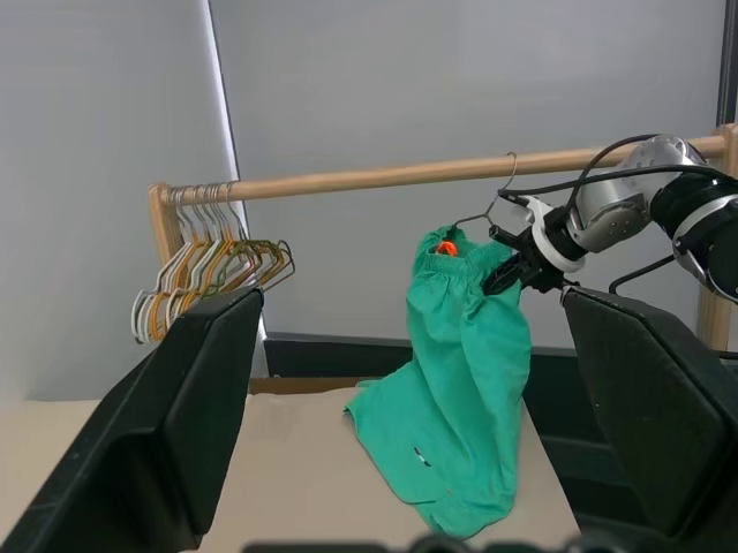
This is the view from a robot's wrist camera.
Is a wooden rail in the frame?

yes

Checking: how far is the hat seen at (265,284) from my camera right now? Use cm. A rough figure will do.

I can't spot any hat.

